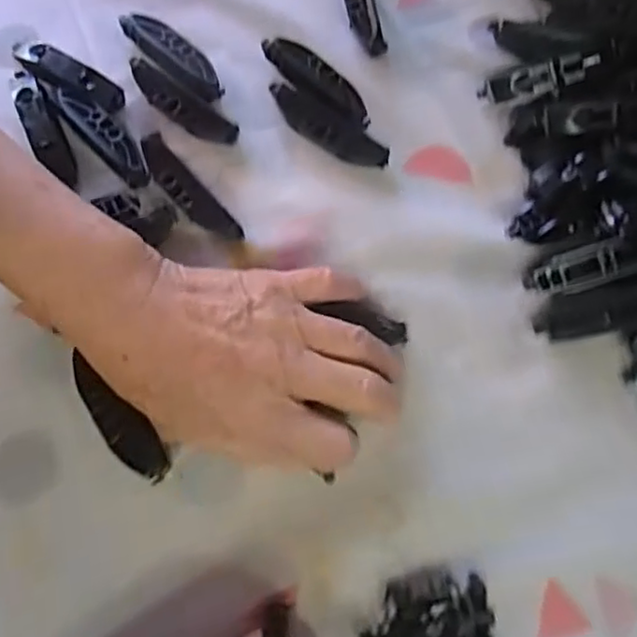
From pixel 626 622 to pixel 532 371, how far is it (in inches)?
4.52

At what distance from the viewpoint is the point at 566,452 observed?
34.8 cm

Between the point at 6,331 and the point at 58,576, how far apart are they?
122 mm

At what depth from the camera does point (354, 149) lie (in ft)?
1.182

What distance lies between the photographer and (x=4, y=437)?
0.341 metres

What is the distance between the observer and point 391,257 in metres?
0.361

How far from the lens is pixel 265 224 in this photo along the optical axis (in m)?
0.362

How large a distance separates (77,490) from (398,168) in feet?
0.778

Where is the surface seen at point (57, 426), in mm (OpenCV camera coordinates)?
(-130, 50, 336)

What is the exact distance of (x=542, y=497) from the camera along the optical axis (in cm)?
34.5

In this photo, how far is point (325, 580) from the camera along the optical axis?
33.1 centimetres

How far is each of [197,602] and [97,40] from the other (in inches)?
12.57

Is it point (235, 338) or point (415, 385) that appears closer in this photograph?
point (235, 338)

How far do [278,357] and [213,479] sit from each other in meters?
0.078

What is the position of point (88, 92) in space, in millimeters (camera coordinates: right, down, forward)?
(-135, -133, 357)

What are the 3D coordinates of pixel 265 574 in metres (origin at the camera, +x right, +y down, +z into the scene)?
(-0.025, 0.113, 0.329)

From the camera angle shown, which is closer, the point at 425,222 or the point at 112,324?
the point at 112,324

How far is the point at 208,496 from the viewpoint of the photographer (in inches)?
13.23

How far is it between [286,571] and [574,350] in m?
0.182

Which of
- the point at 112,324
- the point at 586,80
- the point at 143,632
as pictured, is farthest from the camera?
the point at 586,80

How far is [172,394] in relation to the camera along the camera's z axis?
0.968ft

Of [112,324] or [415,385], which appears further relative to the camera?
[415,385]

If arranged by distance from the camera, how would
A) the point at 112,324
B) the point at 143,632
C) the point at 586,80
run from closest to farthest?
the point at 112,324
the point at 143,632
the point at 586,80
